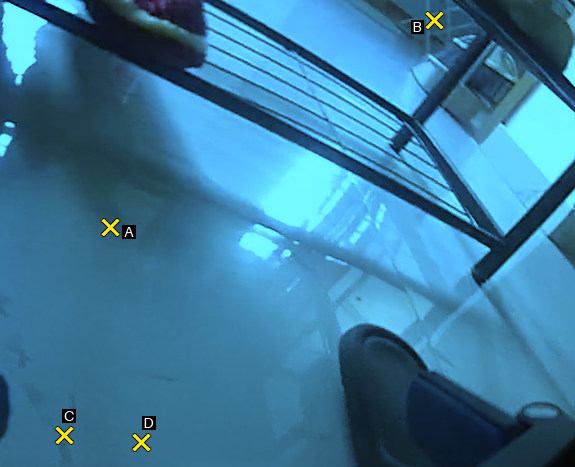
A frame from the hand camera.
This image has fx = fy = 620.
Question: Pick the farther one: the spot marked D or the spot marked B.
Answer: The spot marked B

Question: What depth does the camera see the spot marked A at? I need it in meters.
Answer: About 0.372 metres

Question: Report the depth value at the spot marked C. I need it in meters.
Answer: About 0.244 metres

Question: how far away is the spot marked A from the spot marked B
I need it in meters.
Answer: About 2.790 metres

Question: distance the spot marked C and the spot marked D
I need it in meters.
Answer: About 0.039 metres

